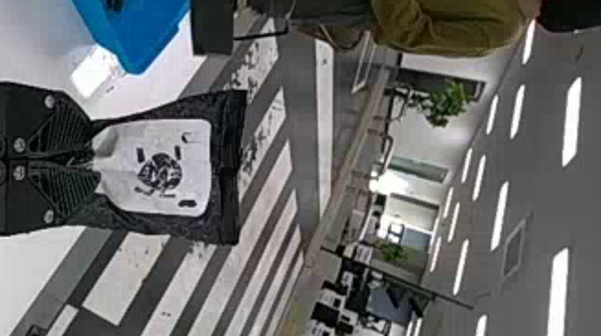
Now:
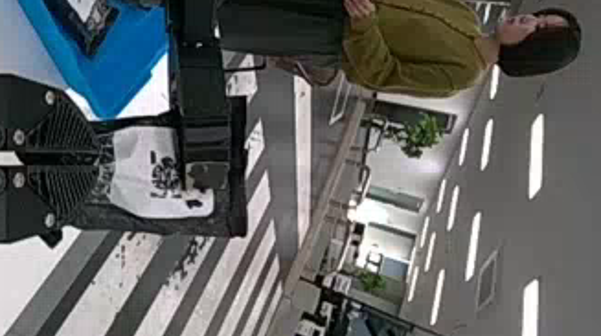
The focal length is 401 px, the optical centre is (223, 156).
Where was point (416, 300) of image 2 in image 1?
[438, 270]
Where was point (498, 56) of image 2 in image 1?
[540, 9]
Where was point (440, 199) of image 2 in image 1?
[465, 169]
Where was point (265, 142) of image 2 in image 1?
[286, 112]
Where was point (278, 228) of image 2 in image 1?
[299, 198]
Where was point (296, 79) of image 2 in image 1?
[319, 45]
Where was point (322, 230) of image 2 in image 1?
[343, 201]
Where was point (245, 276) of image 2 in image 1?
[266, 246]
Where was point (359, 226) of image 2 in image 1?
[380, 197]
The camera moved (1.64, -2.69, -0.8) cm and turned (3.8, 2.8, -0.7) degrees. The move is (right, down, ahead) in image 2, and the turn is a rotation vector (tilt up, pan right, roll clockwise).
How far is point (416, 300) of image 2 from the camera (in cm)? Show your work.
In image 1: (438, 270)
Lens distortion: small
Without the rotation = (438, 270) rotated by (-3.8, -2.8, 0.7) degrees = (416, 299)
Parallax in y = 299 − 300 = -1 px, too small to triangulate
Estimated depth ≈ 843.5 cm
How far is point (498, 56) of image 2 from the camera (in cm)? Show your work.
In image 1: (540, 9)
Lens distortion: small
Without the rotation = (540, 9) rotated by (-3.8, -2.8, 0.7) degrees = (505, 47)
Parallax in y = 47 − 56 = -9 px, too small to triangulate
Estimated depth ≈ 141.1 cm
